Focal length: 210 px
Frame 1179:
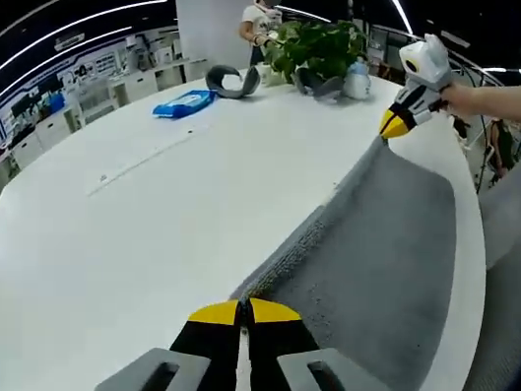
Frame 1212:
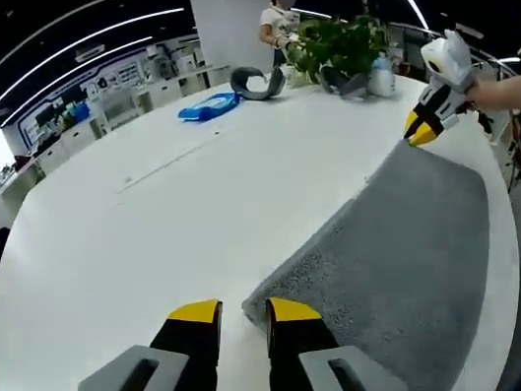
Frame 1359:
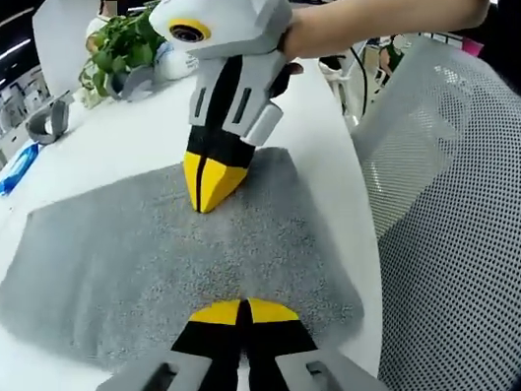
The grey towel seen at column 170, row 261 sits 13.4 cm from the camera.
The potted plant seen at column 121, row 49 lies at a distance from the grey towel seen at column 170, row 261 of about 61.0 cm.
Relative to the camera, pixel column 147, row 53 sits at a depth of 39.6 cm.
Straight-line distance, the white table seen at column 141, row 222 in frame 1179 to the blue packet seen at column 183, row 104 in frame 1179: 37.5 cm.
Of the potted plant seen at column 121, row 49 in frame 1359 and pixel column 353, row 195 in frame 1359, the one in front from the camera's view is pixel column 353, row 195 in frame 1359.
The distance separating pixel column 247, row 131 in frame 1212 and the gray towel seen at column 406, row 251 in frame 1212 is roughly 34.3 cm.
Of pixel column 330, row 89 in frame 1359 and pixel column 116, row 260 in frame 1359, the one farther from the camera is pixel column 330, row 89 in frame 1359.
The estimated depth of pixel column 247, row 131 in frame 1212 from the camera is 39.9 cm.
